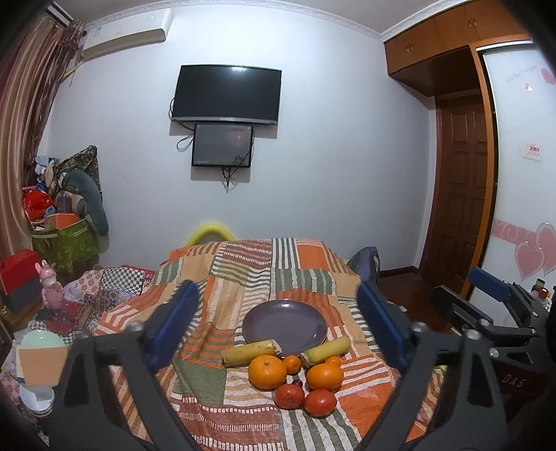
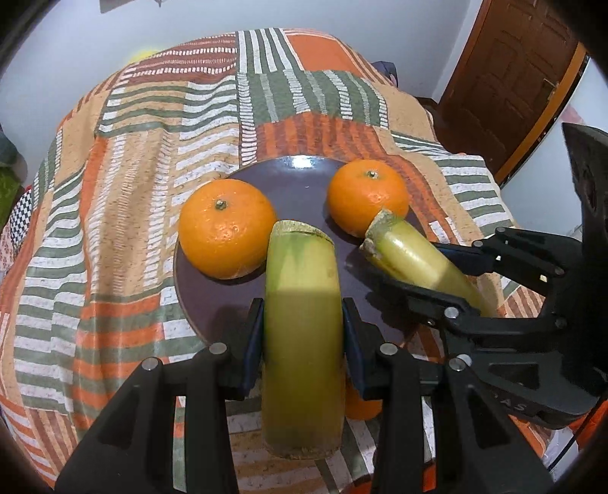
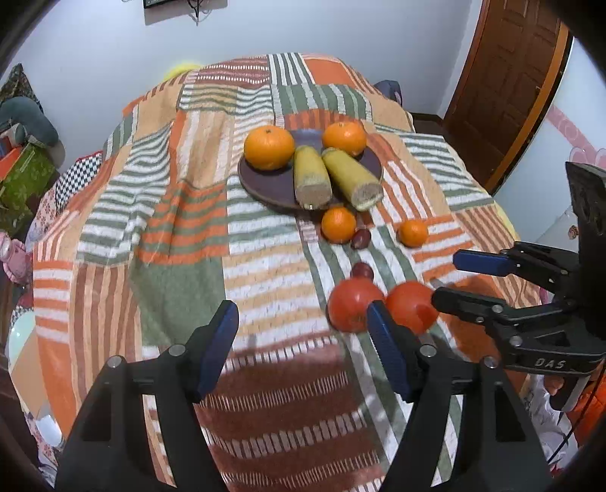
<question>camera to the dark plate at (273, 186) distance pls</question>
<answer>278mm</answer>
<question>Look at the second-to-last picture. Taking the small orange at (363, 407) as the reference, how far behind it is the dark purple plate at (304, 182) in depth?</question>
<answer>96mm</answer>
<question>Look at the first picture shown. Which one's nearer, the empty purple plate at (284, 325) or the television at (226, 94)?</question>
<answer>The empty purple plate</answer>
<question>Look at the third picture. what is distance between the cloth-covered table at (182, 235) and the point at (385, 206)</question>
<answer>243mm</answer>
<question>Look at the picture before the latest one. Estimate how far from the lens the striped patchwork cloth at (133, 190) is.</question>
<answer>170mm</answer>
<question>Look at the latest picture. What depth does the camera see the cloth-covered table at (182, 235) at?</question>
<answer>240mm</answer>
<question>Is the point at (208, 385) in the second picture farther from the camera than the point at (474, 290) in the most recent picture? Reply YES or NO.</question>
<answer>NO</answer>
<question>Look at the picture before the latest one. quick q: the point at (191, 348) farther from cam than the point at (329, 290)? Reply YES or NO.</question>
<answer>YES</answer>
